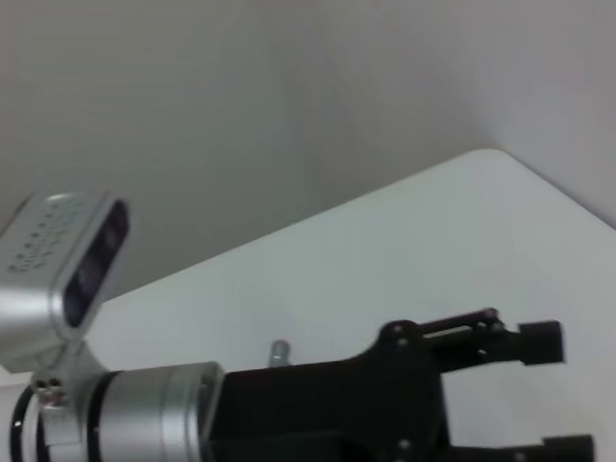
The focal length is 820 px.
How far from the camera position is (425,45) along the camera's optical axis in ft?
2.724

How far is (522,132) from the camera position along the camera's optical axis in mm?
714

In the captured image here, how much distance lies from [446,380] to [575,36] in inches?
9.99

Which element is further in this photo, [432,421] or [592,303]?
[592,303]

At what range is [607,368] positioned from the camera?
0.526 meters

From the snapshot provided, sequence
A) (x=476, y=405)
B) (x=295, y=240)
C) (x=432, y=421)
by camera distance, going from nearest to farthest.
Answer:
(x=432, y=421), (x=476, y=405), (x=295, y=240)

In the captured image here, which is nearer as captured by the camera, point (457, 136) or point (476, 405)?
point (476, 405)

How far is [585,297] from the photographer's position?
0.582 metres

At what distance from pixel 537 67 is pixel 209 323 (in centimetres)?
32.9

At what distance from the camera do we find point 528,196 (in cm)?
69.8

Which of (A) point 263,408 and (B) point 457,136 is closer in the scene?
(A) point 263,408

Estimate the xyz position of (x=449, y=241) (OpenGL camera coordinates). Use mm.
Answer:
(116, -9, -677)

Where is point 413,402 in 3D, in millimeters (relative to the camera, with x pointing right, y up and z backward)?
(42, -68, -326)

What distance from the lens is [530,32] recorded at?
2.069 feet

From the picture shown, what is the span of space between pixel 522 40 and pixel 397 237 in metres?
0.186

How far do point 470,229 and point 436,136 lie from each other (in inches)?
9.68

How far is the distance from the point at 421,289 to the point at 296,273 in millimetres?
116

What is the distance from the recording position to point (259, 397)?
13.66 inches

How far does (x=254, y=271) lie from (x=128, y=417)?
37.9cm

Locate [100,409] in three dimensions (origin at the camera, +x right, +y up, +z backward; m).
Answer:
(-0.087, -0.074, -0.343)

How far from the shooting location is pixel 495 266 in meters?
0.636

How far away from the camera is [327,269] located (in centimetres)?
68.9

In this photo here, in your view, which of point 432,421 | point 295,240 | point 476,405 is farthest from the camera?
point 295,240
